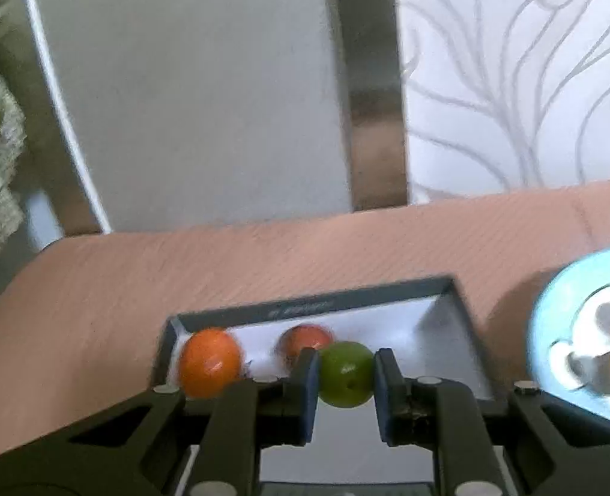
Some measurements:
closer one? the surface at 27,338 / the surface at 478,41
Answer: the surface at 27,338
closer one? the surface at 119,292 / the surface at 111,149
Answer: the surface at 119,292
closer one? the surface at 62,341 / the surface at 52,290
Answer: the surface at 62,341
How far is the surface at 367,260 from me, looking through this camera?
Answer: around 344 mm
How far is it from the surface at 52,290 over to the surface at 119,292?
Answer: around 87 mm
